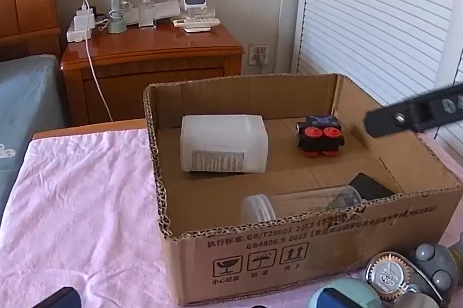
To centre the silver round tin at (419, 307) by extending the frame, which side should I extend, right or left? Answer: right
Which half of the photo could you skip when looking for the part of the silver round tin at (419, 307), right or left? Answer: left
